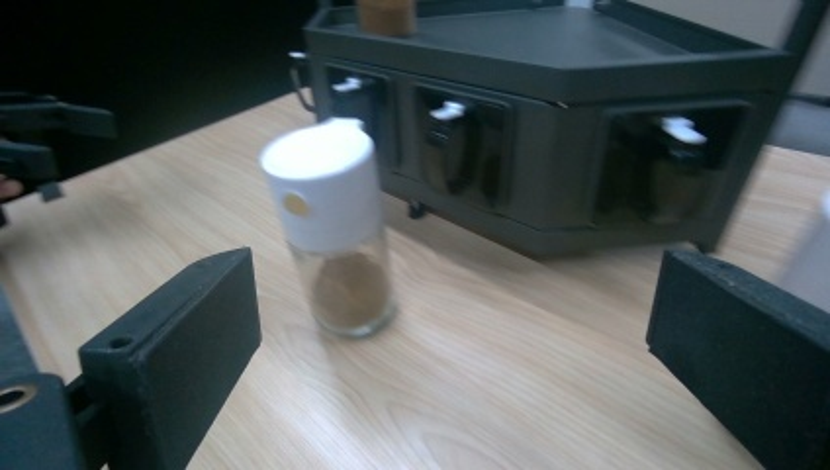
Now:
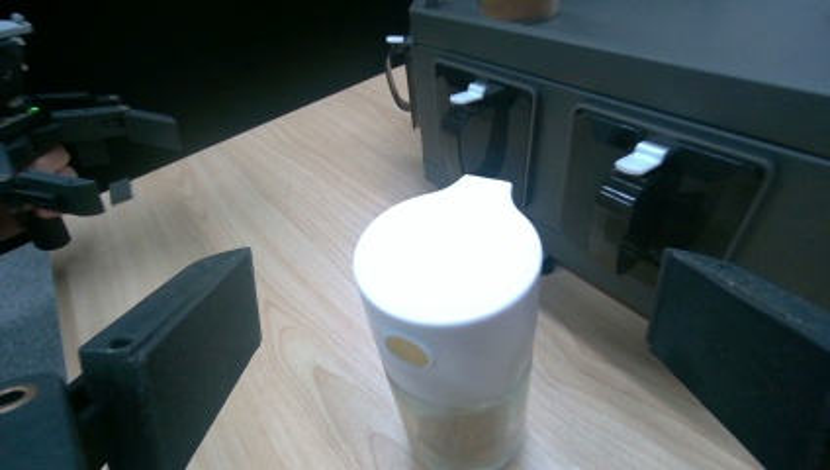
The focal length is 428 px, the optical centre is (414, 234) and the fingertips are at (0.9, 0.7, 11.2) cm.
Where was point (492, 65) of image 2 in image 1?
[362, 64]
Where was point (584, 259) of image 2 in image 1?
[434, 195]
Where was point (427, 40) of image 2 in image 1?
[320, 50]
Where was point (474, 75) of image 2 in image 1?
[351, 72]
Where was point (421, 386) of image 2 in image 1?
[306, 237]
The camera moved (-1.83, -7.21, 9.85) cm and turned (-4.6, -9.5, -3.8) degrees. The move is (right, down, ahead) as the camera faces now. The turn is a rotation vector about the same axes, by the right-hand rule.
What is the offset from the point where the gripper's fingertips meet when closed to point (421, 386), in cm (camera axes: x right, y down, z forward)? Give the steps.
In image 1: (306, 237)
Lens distortion: small
Without the rotation = (306, 237) rotated by (4.6, 9.5, 3.8) degrees = (380, 198)
Shift in y = 198 - 386 = -188 px
Pixels from centre = 198 - 234 = -36 px
Depth = (focal length * move down - pixels from centre * move ahead) / shift = (428 * (-7.21) - (-36) * 9.85) / (-188) = (-3085.88 - (-354.6)) / (-188) = -2731.28 / (-188) = 14.5 cm
Right of the camera = (x - centre x) * depth / focal length = (421 - 414) * 14.5 / 428 = 0.2 cm
Down from the camera = (y - centre y) * depth / focal length = (386 - 234) * 14.5 / 428 = 5.1 cm
From the fingertips = (right, down, depth) - fingertips = (0.2, 5.1, 14.5) - (0.9, 0.7, 11.2) = (-0.7, 4.4, 3.3) cm
If I closed now, would that point be between the fingertips? no
